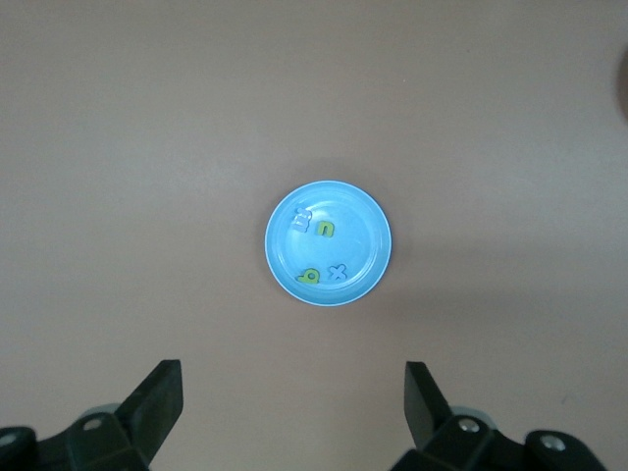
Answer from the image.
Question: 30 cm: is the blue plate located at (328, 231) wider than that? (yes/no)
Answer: No.

